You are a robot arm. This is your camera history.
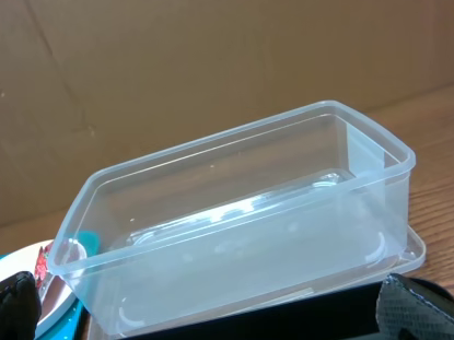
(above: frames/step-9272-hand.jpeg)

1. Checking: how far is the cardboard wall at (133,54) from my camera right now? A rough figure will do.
It's 54 cm away.
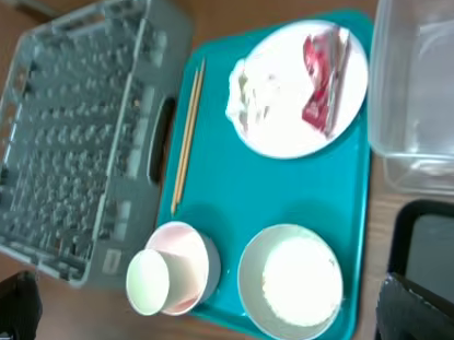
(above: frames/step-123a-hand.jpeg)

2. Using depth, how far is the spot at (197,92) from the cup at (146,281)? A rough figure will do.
Somewhere around 31 cm.
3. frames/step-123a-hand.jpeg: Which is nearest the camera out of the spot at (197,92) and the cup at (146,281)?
Going with the cup at (146,281).
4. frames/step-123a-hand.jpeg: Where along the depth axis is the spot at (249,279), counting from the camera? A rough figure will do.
The depth is 42 cm.
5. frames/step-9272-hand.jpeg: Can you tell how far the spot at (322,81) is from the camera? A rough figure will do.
60 cm, roughly.
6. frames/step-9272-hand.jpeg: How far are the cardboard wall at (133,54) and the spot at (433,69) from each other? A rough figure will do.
~50 cm
